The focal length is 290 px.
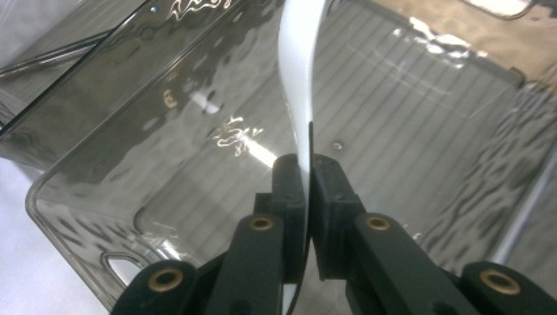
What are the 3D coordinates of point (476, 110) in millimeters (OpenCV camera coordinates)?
(138, -32, 197)

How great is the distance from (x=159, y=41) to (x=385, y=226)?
16.0 cm

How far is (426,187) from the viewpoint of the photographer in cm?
18.2

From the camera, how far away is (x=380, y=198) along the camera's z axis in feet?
0.594

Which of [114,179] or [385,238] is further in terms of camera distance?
[114,179]

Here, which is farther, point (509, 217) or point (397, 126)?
point (397, 126)

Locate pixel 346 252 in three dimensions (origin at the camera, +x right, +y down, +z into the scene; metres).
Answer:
(0.018, 0.025, 0.076)

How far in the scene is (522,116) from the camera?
17.5 centimetres

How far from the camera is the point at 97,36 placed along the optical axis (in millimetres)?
238

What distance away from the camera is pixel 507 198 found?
11.2 cm

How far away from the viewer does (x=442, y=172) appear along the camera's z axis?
18.4cm

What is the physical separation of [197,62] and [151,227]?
10.9 cm

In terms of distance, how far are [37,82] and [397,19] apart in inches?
11.62

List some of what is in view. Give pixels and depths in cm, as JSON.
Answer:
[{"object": "white spoon", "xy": [298, 84], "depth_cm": 8.1}]

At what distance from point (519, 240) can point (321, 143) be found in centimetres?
11.8

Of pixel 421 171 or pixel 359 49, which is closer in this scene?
pixel 421 171

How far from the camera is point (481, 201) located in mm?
134

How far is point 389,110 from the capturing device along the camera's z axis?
0.202 meters
